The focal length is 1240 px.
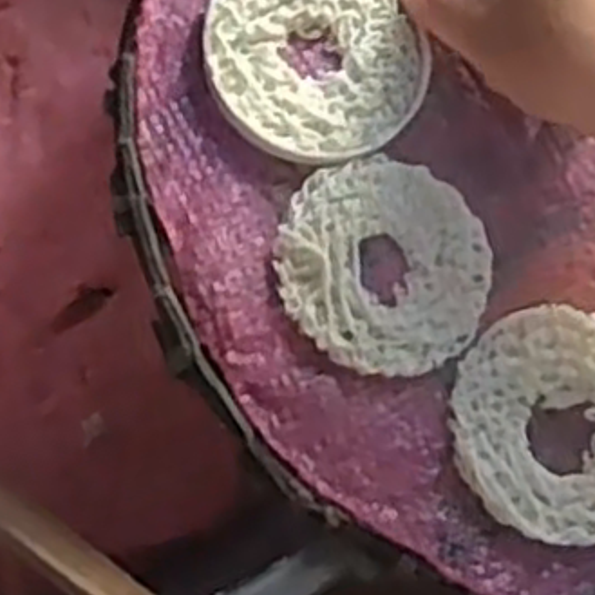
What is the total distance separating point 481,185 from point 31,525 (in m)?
0.216

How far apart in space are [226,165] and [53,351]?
0.148 metres

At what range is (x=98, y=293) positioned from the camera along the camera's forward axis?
566 mm

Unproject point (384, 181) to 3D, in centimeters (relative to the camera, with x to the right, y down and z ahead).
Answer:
(3.2, -4.3, 45.8)

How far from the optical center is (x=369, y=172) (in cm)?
45.9

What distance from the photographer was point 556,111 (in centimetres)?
41.1

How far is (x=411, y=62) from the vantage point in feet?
1.552

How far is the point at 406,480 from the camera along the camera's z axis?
1.430ft

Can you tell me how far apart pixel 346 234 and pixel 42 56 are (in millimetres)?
212

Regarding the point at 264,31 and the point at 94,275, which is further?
the point at 94,275

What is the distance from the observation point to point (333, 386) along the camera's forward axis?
1.451 ft

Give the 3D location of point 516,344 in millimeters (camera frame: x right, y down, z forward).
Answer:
(78, 17, 448)

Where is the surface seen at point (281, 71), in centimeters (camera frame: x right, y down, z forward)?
(-0.6, -8.5, 46.5)

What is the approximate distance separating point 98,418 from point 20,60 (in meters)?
0.179

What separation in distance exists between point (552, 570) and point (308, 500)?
8.7 centimetres

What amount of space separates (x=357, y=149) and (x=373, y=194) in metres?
0.019

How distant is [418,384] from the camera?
0.445 metres

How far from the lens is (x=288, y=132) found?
458 mm

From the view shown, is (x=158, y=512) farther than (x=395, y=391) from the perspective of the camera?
Yes

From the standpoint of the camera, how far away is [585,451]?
44.4cm
